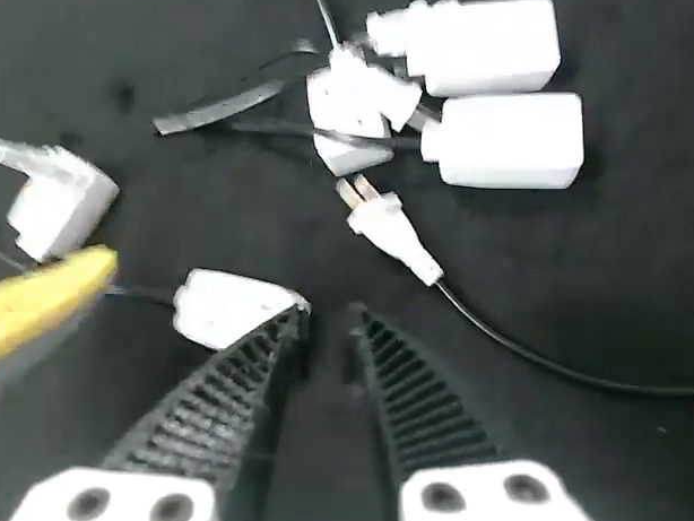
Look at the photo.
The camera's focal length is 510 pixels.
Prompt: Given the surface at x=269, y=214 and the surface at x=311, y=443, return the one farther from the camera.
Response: surface at x=269, y=214

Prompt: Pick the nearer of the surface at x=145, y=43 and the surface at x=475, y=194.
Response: surface at x=475, y=194

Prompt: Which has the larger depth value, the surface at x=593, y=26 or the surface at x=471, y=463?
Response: surface at x=593, y=26

